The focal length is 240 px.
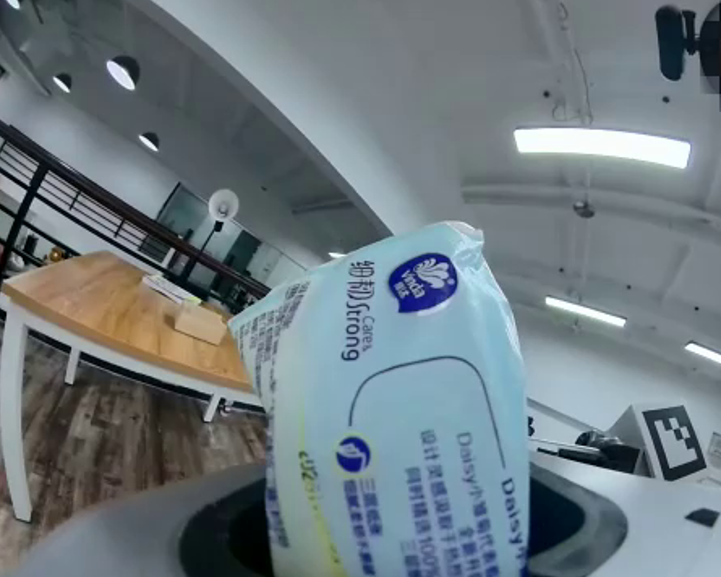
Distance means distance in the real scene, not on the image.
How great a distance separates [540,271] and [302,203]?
587.2cm

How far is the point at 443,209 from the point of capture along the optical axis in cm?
308.1

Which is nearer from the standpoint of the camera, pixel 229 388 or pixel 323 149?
pixel 229 388

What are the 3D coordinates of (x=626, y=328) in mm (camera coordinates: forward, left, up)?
(2421, -4068, -430)

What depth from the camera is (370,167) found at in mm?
2328

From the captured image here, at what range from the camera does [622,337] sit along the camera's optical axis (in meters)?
2.572

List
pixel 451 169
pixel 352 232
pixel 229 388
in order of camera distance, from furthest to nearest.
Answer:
pixel 352 232 → pixel 451 169 → pixel 229 388

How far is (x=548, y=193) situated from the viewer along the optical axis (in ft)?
7.614

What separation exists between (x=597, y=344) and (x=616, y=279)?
128.9 centimetres

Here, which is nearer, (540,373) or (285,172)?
(540,373)

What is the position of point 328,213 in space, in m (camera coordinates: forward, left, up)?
(6.212, 0.824, 1.882)

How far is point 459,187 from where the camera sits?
3.123m

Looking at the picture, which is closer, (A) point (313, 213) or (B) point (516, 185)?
(B) point (516, 185)

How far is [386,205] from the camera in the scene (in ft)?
8.248

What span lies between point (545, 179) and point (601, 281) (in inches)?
73.61

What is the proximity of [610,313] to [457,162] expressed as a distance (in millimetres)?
2807

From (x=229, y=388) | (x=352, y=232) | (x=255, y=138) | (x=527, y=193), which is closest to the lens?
(x=229, y=388)

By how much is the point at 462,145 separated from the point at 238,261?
583.4 cm

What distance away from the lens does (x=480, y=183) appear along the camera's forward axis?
9.735 ft

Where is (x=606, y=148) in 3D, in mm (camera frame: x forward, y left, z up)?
(1067, -1552, 1048)

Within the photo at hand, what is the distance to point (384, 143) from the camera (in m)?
2.389

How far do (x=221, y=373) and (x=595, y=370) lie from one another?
4785mm

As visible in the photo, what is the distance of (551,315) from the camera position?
11.648ft
